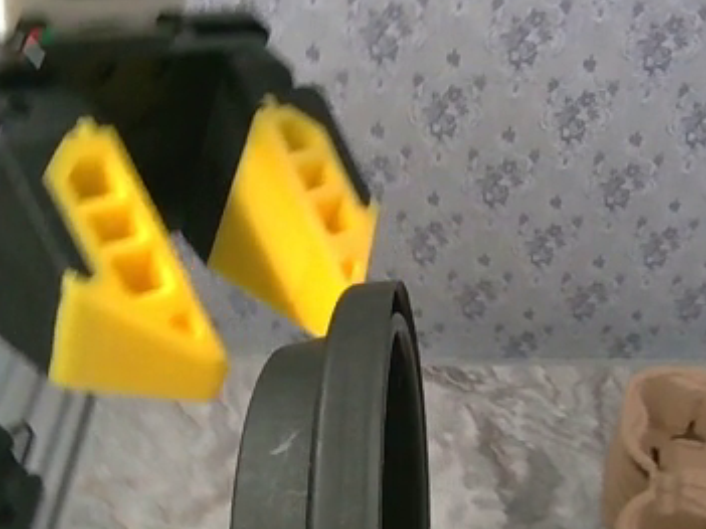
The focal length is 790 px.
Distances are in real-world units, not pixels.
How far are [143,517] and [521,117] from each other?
457mm

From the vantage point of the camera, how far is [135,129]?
0.699 ft

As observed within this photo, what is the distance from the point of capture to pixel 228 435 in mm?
656

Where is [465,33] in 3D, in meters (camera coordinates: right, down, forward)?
(0.091, -0.186, 0.657)

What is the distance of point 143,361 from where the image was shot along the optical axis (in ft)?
0.55

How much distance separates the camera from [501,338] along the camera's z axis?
2.725 ft

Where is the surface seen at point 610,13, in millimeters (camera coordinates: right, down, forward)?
(208, -202, 656)

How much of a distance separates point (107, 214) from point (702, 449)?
49.4 centimetres

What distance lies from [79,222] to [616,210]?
66.8 cm

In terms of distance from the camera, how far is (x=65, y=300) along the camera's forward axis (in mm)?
160

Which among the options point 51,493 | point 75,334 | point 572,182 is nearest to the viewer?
point 75,334

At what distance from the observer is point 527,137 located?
2.330ft

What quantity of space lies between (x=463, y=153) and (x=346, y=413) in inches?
25.06

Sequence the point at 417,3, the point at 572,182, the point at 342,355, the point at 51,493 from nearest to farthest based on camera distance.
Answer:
the point at 342,355 → the point at 51,493 → the point at 417,3 → the point at 572,182

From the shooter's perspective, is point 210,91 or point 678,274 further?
point 678,274

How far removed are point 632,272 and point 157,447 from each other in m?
0.49

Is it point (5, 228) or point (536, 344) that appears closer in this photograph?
point (5, 228)

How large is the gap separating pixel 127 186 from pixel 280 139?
0.05 metres

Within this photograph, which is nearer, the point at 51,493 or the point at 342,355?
the point at 342,355

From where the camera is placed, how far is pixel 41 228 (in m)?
0.16

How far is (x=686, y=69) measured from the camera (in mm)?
687

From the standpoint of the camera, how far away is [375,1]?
2.094 ft

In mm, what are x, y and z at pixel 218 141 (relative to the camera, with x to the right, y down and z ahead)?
(-38, -34, 226)
